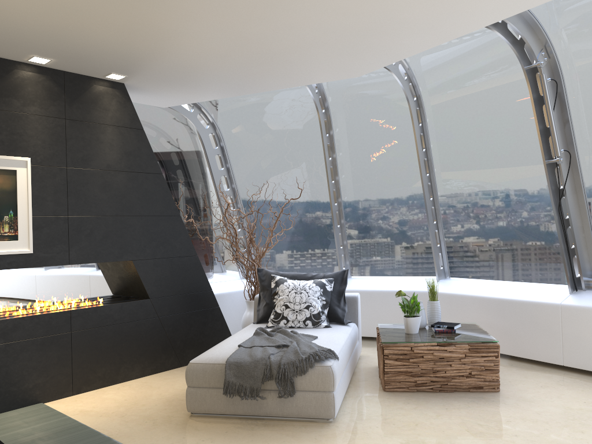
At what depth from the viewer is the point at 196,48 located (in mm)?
4172

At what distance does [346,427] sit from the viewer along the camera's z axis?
3.60 metres

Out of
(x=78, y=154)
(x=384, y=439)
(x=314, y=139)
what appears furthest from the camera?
(x=314, y=139)

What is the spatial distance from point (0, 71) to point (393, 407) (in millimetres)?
4158

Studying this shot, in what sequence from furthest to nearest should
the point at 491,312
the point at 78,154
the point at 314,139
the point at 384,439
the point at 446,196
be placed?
the point at 314,139 > the point at 446,196 > the point at 491,312 > the point at 78,154 > the point at 384,439

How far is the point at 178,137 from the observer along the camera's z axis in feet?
21.7

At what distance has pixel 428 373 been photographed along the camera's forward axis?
429cm

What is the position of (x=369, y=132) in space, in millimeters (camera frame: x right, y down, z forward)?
(907, -1099, 6306)

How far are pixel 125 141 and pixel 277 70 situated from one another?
1639 mm

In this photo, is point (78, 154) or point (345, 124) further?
point (345, 124)

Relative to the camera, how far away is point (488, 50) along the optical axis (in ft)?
16.3

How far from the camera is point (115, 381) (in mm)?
4851

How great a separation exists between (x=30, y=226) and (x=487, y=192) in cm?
455

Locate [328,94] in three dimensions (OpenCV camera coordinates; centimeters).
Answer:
(40, -154, 621)

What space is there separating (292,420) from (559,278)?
10.7 feet

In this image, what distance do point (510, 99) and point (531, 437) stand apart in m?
3.23

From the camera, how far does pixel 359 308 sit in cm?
551

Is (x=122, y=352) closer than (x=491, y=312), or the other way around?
(x=122, y=352)

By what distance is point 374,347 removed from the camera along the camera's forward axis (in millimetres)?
6005

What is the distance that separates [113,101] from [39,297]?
1.94 metres

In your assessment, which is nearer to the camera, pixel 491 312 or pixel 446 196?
pixel 491 312

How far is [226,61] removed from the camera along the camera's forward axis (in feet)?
14.8

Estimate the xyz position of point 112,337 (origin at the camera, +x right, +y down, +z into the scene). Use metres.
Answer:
(-1.73, 1.09, 4.84)
